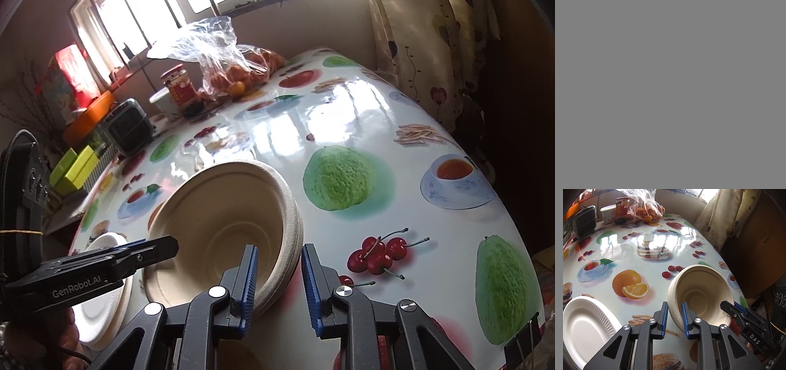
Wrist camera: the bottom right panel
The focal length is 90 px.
Operator: How much distance lies between the tan pulp bowl at x=700, y=292 and pixel x=701, y=280, point to point?
(1) 25mm
(2) 14mm
Robot: (1) 25mm
Operator: i need the depth for the tan pulp bowl at x=700, y=292
(1) 92mm
(2) 176mm
(3) 48mm
(4) 25mm
Robot: (2) 176mm
Operator: Estimate how far from the lens pixel x=626, y=329 is.
(1) 250mm
(2) 156mm
(3) 98mm
(4) 61mm
Robot: (4) 61mm
Operator: Of pixel x=655, y=209 and pixel x=696, y=344, which has the smaller depth?
(1) pixel x=696, y=344
(2) pixel x=655, y=209
Robot: (1) pixel x=696, y=344
Operator: How far is pixel x=701, y=280 from where the picture was taken?
(1) 167mm
(2) 349mm
(3) 1530mm
(4) 731mm
Robot: (1) 167mm
Operator: Relative to the camera, is pixel x=657, y=251 nearer than pixel x=650, y=309?
(1) No
(2) Yes
Robot: (1) No
Operator: What's the camera depth reading for pixel x=664, y=261?
(1) 105mm
(2) 50mm
(3) 219mm
(4) 24mm
Robot: (3) 219mm
